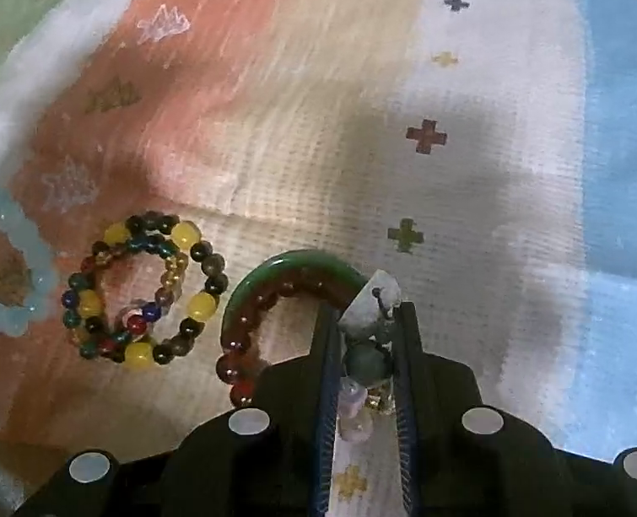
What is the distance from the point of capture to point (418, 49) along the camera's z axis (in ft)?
0.92

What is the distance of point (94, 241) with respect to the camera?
0.845ft

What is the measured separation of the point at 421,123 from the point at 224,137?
4.14 inches

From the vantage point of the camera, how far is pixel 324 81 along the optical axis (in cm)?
27.9

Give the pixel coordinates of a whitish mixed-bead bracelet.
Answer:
[372, 324]

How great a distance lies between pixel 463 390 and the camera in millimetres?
92

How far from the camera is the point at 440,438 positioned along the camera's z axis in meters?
0.08

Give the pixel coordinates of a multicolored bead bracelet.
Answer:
(144,290)

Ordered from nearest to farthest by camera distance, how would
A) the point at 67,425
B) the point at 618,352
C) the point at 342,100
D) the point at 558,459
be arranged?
the point at 558,459 → the point at 618,352 → the point at 67,425 → the point at 342,100

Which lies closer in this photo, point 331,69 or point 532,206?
point 532,206

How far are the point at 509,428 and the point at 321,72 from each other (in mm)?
247

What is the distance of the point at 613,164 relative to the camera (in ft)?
0.77

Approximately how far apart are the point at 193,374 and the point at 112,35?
0.24 m

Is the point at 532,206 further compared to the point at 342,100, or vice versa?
the point at 342,100

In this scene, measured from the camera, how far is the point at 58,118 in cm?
29.0

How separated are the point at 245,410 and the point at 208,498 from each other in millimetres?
20

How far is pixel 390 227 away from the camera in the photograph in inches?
9.40

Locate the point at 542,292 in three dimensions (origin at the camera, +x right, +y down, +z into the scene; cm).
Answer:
(9.7, 1.6, 21.2)

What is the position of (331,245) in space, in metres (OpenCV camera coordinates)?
(0.006, -0.006, 0.241)
